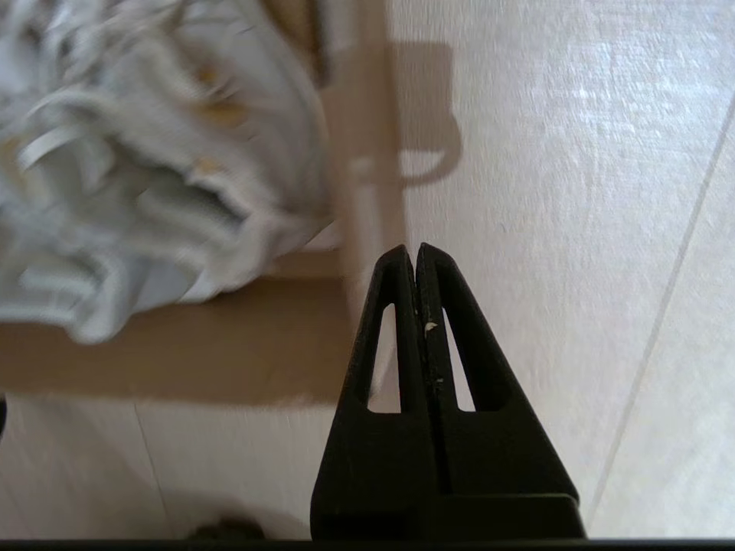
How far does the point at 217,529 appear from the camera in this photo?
0.536 meters

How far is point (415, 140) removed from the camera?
291mm

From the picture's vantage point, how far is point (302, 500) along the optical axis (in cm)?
49.4

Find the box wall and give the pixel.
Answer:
(187, 360)

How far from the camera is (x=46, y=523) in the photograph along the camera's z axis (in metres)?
0.603
